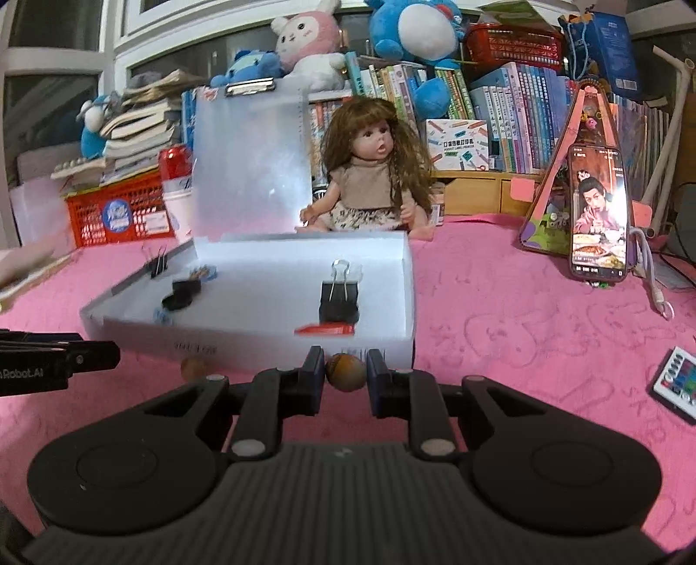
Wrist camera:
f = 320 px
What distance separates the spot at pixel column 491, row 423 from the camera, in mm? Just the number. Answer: 62
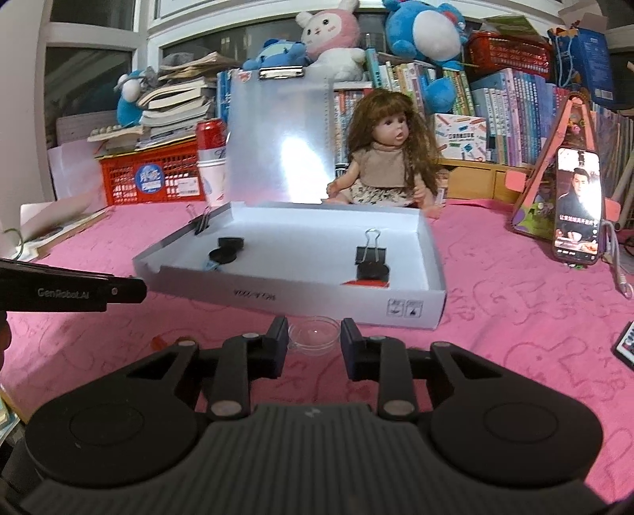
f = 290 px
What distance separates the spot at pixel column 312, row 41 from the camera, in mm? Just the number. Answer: 604
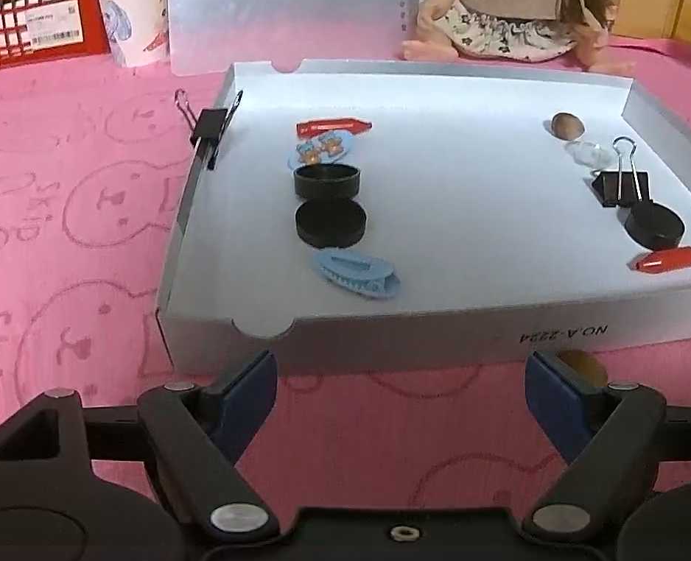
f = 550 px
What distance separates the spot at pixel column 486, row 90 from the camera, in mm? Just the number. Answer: 366
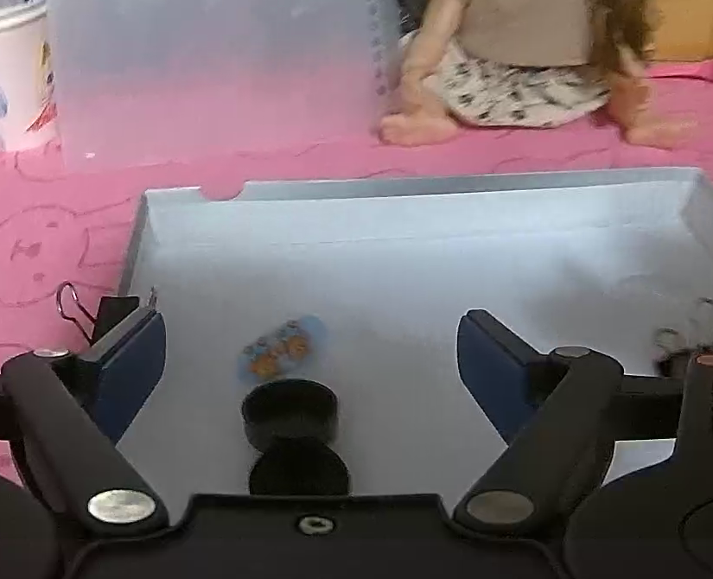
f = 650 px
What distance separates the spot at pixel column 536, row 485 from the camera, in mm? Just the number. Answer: 70
